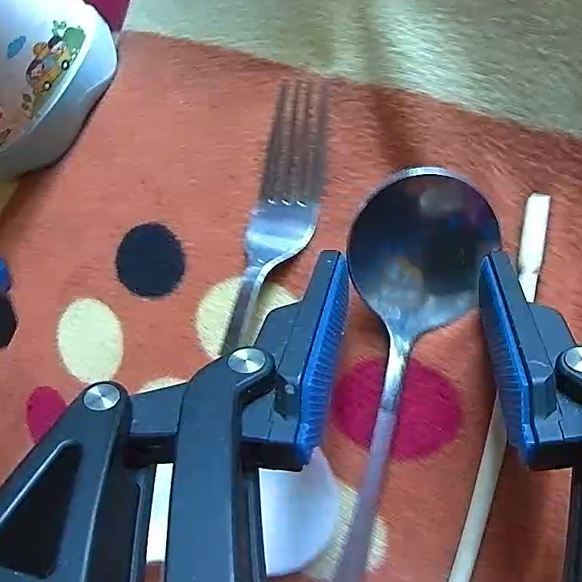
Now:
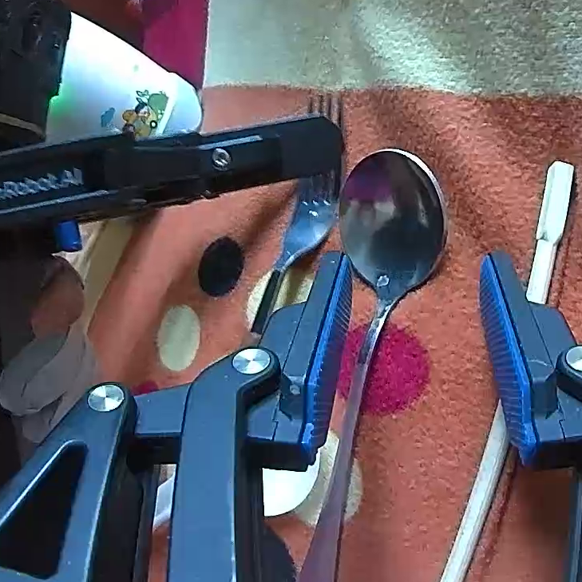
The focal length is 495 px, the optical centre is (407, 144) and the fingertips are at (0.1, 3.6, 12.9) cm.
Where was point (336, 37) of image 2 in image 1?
[333, 15]
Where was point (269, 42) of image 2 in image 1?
out of view
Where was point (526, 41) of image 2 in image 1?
out of view
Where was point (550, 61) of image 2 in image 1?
out of view
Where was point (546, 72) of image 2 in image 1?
out of view
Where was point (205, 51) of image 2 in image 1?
out of view
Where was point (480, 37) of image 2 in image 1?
[532, 64]
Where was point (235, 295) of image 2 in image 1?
[176, 302]
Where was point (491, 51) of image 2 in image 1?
[541, 82]
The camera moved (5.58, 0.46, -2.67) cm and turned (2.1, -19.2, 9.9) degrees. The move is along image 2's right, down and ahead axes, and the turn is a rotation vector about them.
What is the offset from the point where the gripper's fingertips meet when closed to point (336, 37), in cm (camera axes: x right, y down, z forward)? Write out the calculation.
In image 1: (333, 15)
Lens distortion: small
Without the rotation = (333, 15) rotated by (-2.1, 19.2, -9.9) degrees = (480, 34)
Disparity in x = 480 − 336 = 144 px
Pixels from centre = 480 − 407 = 73 px
Depth = (focal length × move right − pixels from centre × move ahead) / disparity = (495 × 5.58 − 73 × (-2.67)) / 144 = (2762.1 − (-194.91)) / 144 = 2957.01 / 144 = 20.5 cm
Right of the camera = (x − centre x) × depth / focal length = (336 − 407) × 20.5 / 495 = -2.9 cm
Down from the camera = (y − centre y) × depth / focal length = (37 − 144) × 20.5 / 495 = -4.4 cm
From the fingertips = (right, down, depth) − fingertips = (-2.9, -4.4, 20.5) − (0.1, 3.6, 12.9) = (-3.0, -8.0, 7.6) cm
Between the fingers? no
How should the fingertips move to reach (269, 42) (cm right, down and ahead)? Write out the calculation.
In image 1: out of view, so can't triangulate
Depth by eye ≈ 24.5 cm
Right of the camera ≈ -7.2 cm
Down from the camera ≈ -5.3 cm
From the fingertips = (right, down, depth) − fingertips = (-7.2, -5.3, 24.5) − (0.1, 3.6, 12.9) = (-7.3, -8.9, 11.6) cm
Between the fingers? no
